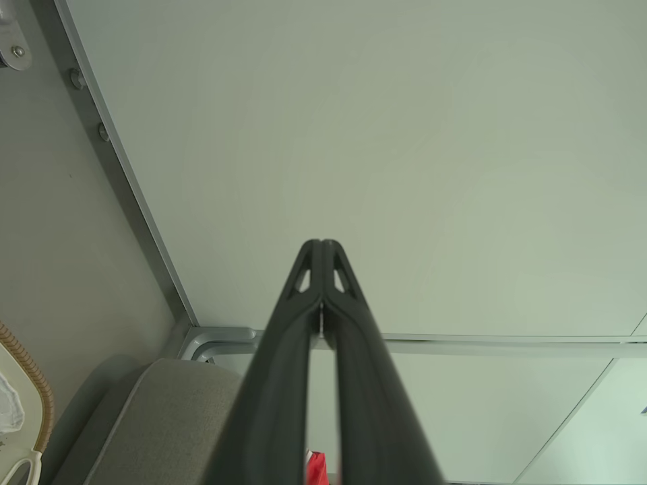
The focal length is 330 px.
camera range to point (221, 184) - 25.2 inches.
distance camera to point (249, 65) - 19.8 inches.
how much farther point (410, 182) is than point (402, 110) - 3.1 inches.
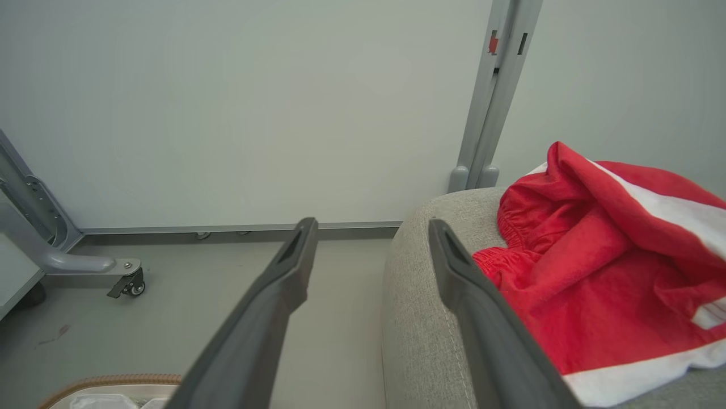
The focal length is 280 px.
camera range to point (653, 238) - 6.5 inches.
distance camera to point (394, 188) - 26.0 inches.
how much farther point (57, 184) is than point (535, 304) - 17.0 inches.
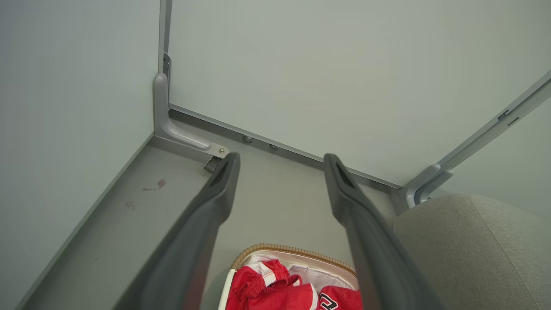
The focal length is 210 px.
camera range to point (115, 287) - 15.1 inches.
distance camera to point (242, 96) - 24.8 inches.
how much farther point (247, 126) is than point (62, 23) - 19.4 inches.
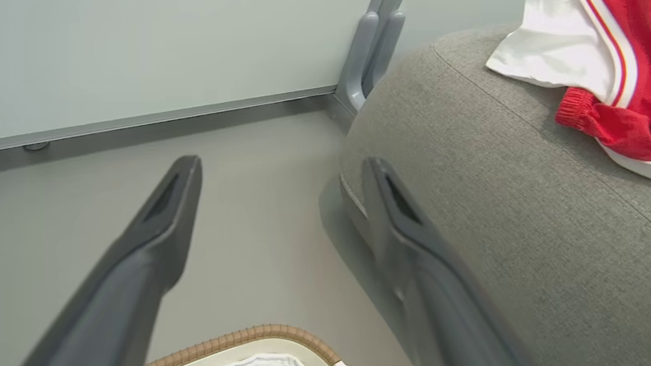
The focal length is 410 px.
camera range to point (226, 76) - 25.2 inches.
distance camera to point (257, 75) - 26.7 inches.
